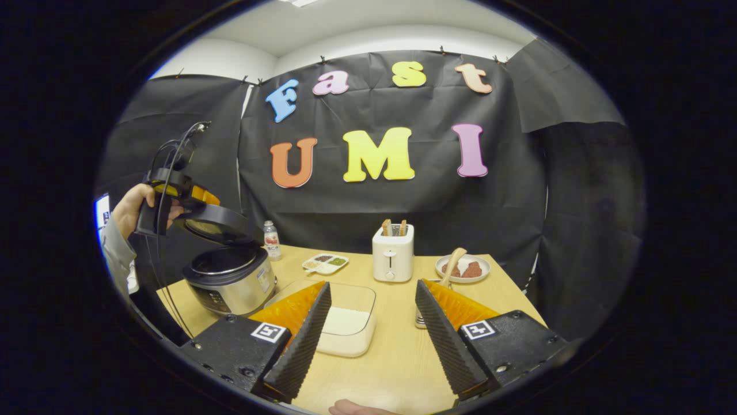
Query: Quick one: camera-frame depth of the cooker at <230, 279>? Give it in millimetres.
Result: 274 mm.
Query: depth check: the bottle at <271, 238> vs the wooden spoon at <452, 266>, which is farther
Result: The bottle.
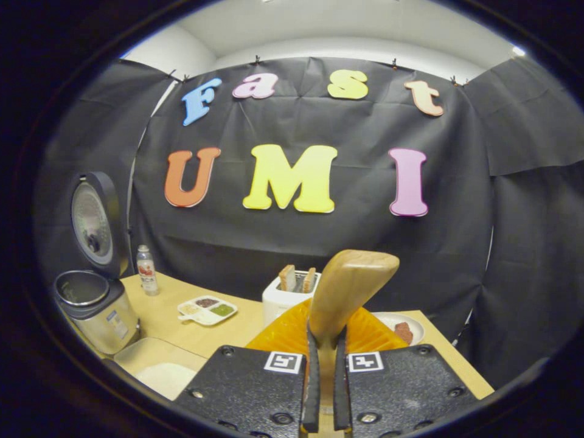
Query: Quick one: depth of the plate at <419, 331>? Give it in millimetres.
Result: 337 mm.
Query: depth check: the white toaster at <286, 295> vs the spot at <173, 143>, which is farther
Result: The spot at <173, 143>.
